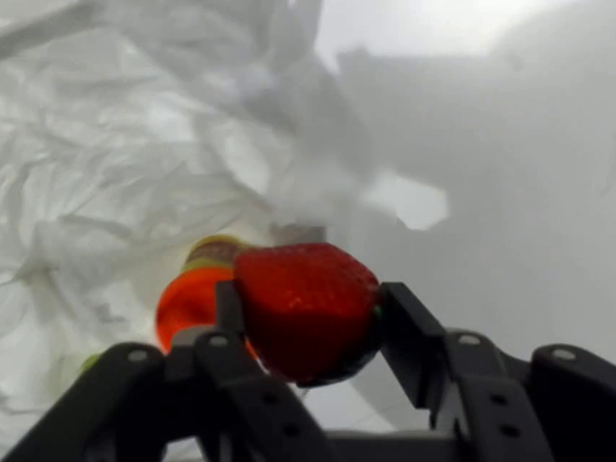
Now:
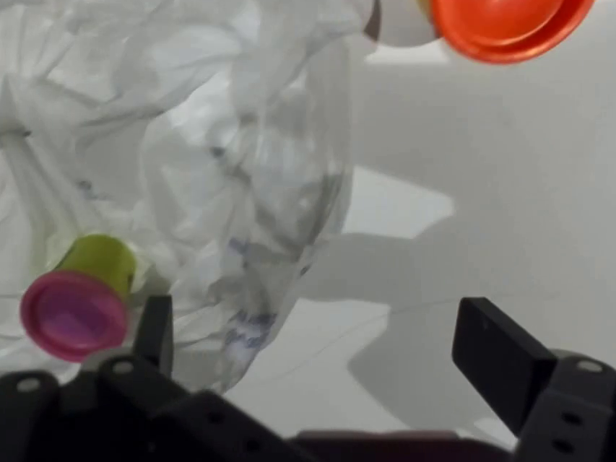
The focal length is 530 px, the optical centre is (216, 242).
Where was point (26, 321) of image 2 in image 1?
hidden
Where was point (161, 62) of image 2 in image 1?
[180, 207]
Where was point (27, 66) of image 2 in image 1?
[55, 209]
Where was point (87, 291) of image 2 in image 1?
hidden
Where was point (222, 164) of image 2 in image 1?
hidden
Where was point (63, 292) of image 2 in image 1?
hidden
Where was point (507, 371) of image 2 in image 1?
on the gripper
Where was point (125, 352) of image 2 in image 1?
on the gripper
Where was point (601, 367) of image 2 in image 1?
on the gripper
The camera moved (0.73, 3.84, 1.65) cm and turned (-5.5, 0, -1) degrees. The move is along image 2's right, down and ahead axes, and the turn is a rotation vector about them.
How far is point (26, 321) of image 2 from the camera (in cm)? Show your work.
Same point in image 1: hidden, so can't triangulate
Depth by eye ≈ 25.6 cm
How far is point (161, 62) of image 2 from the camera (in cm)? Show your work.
Same point in image 1: (180, 207)
Lens distortion: small
Without the rotation = (180, 207) rotated by (5.5, 0, 1) degrees = (181, 155)
Disparity in y = 155 - 62 = 93 px
Pixels from centre = 155 - 242 = -87 px
Depth = (focal length × move down - pixels from centre × move ahead) / disparity = (530 × 3.84 - (-87) × 1.65) / 93 = (2035.2 - (-143.55)) / 93 = 2178.75 / 93 = 23.4 cm
